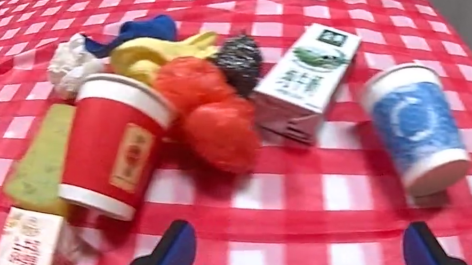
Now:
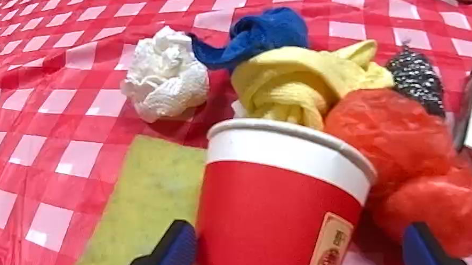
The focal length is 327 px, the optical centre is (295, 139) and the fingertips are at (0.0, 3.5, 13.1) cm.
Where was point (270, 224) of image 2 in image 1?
[96, 128]
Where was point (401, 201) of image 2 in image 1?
[189, 123]
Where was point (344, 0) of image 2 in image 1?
[219, 5]
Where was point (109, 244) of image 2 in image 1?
[29, 166]
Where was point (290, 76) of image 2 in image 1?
[139, 56]
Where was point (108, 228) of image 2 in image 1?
[29, 158]
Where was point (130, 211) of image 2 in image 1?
[43, 146]
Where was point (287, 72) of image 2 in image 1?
[137, 53]
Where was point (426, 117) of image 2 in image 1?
[205, 68]
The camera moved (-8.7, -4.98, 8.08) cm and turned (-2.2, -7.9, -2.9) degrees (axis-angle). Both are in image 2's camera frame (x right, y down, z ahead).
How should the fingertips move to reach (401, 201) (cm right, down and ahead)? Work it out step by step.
Match in image 1: (189, 123)
Lens distortion: small
With the camera's turn undone = (189, 123) rotated by (2.2, 7.9, 2.9) degrees = (238, 107)
Parallax in x = 238 − 401 = -163 px
Pixels from centre = 238 − 295 = -57 px
Depth = (focal length × move right − pixels from centre × move ahead) ÷ parallax = (327 × (-8.7) − (-57) × 8.08) ÷ (-163) = (-2844.9 − (-460.56)) ÷ (-163) = -2384.34 ÷ (-163) = 14.6 cm
Right of the camera ≈ 5.0 cm
Down from the camera ≈ 2.9 cm
From the fingertips = (right, down, depth) − fingertips = (5.0, 2.9, 14.6) − (0.0, 3.5, 13.1) = (5.0, -0.6, 1.5) cm
Is that point where the fingertips would close? no
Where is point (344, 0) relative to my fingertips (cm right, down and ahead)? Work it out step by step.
Match in image 1: (219, 5)
Lens distortion: too large to triangulate
Depth by eye ≈ 31.4 cm
Right of the camera ≈ 5.1 cm
Down from the camera ≈ -14.3 cm
From the fingertips = (right, down, depth) − fingertips = (5.1, -14.3, 31.4) − (0.0, 3.5, 13.1) = (5.1, -17.8, 18.3) cm
Is that point where the fingertips would close? no
